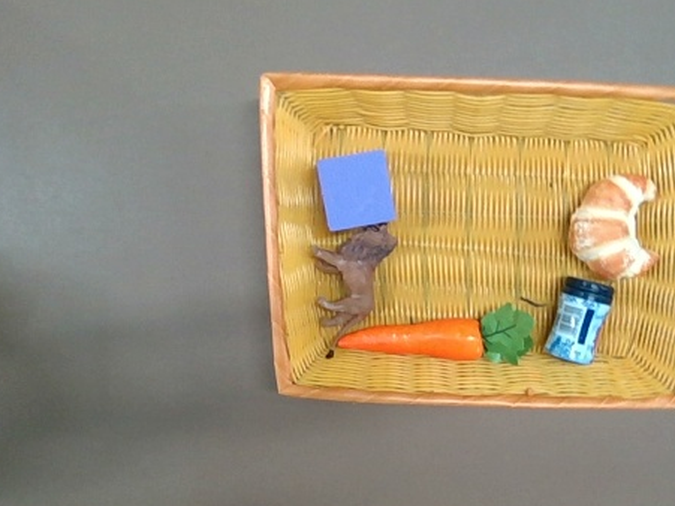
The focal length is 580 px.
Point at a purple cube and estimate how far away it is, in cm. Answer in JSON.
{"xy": [356, 190], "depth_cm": 49.7}
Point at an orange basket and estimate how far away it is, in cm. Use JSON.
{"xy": [493, 87], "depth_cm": 47.8}
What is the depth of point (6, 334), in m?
0.582
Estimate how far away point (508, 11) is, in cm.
53.7
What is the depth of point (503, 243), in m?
0.572
